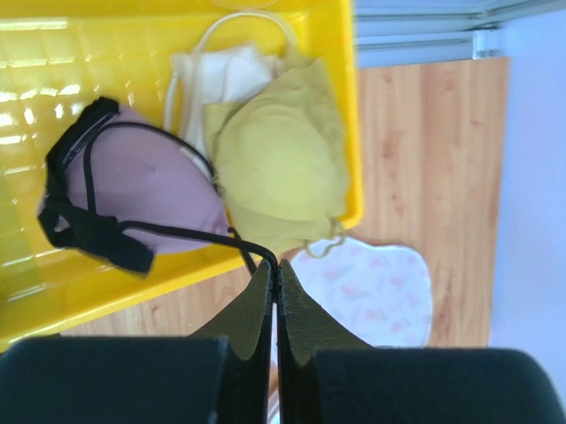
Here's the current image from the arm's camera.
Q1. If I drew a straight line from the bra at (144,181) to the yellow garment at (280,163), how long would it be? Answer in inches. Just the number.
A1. 4.6

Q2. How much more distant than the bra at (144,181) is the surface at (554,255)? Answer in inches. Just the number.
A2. 13.2

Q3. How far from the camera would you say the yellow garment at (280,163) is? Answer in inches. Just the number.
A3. 13.4

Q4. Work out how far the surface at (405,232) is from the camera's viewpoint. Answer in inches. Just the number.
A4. 22.8

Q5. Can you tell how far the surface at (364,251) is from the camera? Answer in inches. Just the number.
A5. 21.2

